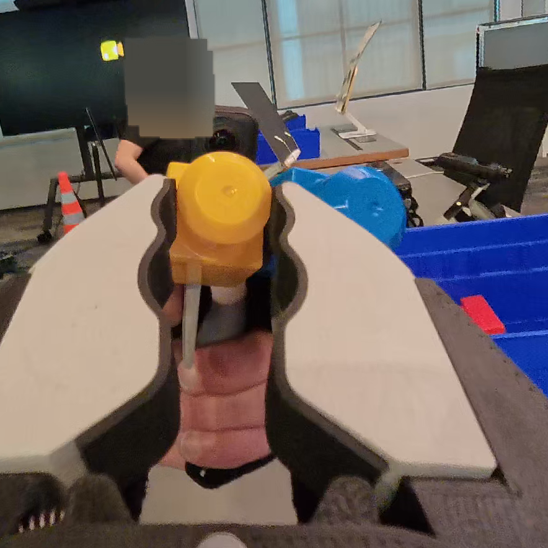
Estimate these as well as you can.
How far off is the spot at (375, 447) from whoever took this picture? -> The depth of the spot at (375, 447) is 0.07 metres.
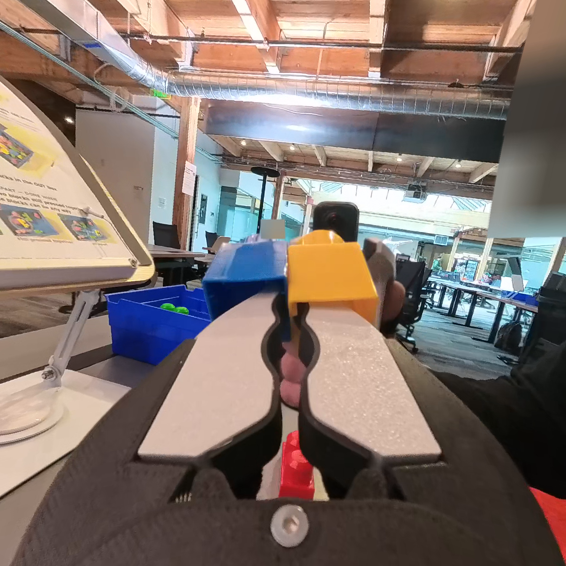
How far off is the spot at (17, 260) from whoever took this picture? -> The depth of the spot at (17, 260) is 0.26 metres.
